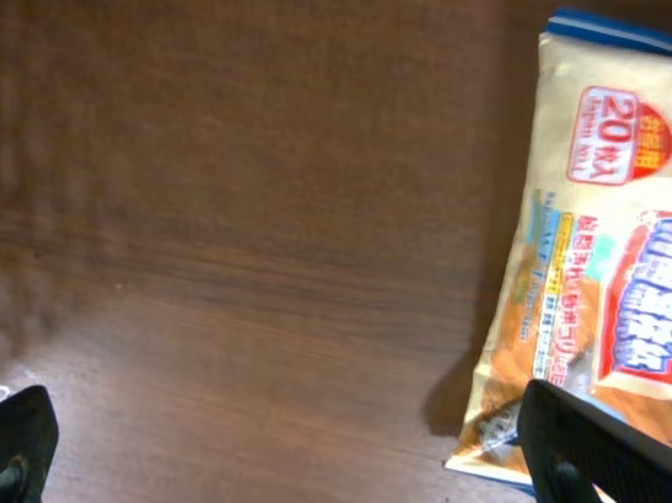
the snack bag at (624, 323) L/R of the fingertips: Right.
tool tip to the snack bag along axis: 0.098 m.
